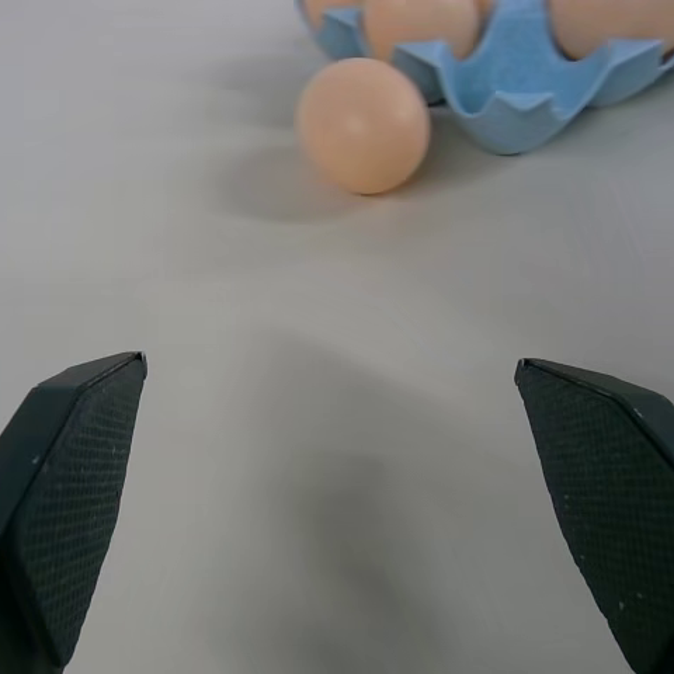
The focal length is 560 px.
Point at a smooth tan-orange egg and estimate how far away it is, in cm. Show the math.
Location: (364, 120)
Edge pixels: (324, 174), (403, 75)
Apparent span = √((403 - 324)² + (174 - 75)²) = 127 px
Actual span ≈ 3.9 cm
Distance from the camera = focal length × actual span / apparent span = 560 × 3.9 / 127 = 17.2 cm
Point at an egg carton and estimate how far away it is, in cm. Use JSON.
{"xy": [516, 91], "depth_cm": 19.2}
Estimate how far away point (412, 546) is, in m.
0.107
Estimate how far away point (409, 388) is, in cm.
13.1
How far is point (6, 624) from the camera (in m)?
0.060
